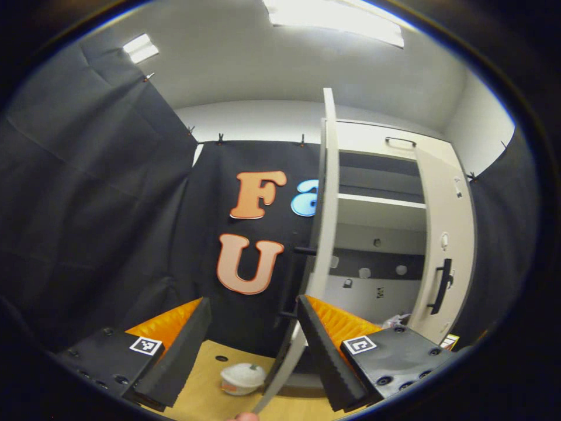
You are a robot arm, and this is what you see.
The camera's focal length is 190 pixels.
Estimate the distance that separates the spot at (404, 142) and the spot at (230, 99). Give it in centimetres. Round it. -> roughly 246 cm
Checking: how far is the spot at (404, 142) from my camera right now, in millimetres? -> 502 mm or so.
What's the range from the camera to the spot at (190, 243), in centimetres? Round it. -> That's 90 cm.
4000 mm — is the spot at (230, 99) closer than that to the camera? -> Yes.
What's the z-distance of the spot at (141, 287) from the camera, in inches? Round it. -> Depth: 24 in.
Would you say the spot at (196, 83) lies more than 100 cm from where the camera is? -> Yes.
